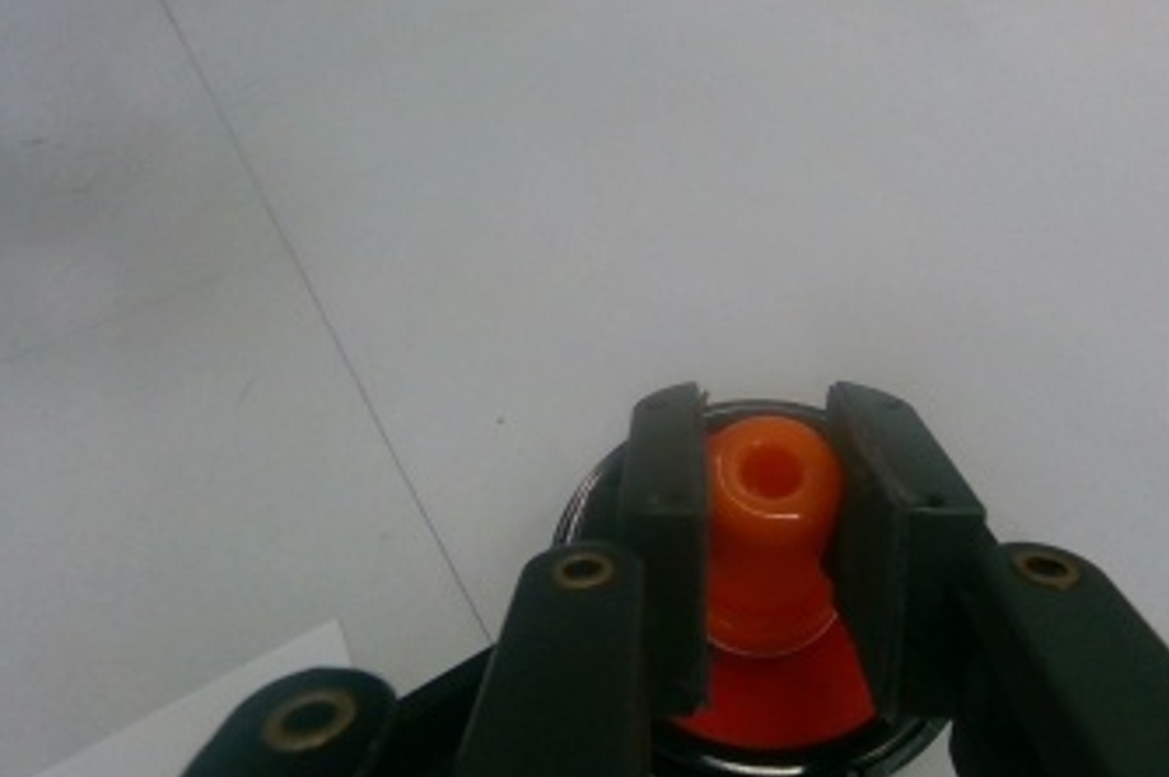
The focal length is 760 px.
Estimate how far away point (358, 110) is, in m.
0.230
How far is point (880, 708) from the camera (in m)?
0.079
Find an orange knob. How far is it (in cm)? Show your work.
Pixel: (775, 467)
Edges: (775, 418), (775, 656)
Apparent size = 656 - 418 = 238 px
True size: about 3.0 cm
Depth = focal length * true size / apparent size = 760 * 3.0 / 238 = 9.6 cm
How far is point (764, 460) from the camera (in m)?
0.096
